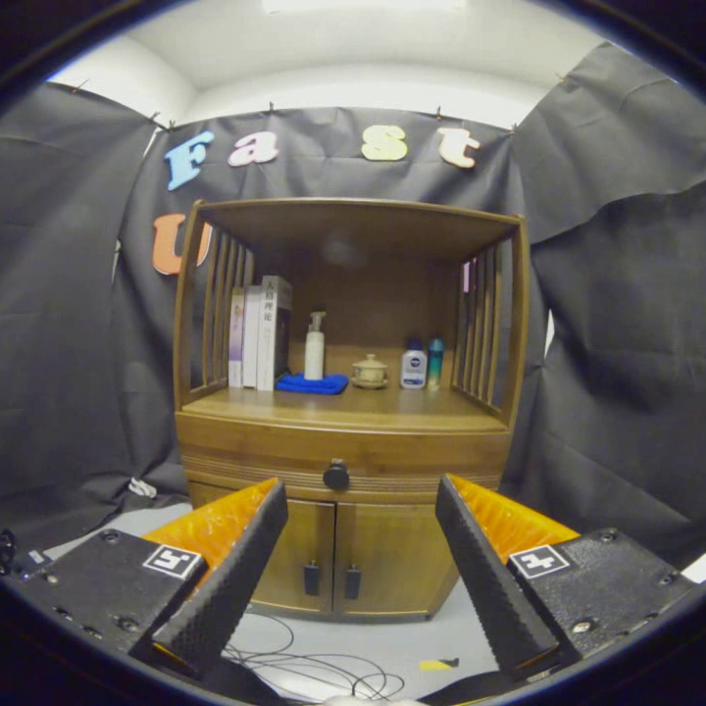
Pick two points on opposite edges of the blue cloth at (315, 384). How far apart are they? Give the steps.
Real size ~ 15.3 cm
Endpoints: (277, 383), (346, 385)
Size in the image = sqrt((346 - 277)**2 + (385 - 383)**2) = 69 px
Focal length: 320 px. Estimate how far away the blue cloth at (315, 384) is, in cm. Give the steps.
Distance = focal length * real size / size in the image = 320 * 15.3 / 69 = 71.0 cm
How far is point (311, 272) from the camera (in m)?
0.783
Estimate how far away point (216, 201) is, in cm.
104.2
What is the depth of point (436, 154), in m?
1.046
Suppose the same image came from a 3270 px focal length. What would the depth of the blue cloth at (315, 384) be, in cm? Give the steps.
Distance = focal length * real size / size in the image = 3270 * 15.3 / 69 = 725.1 cm
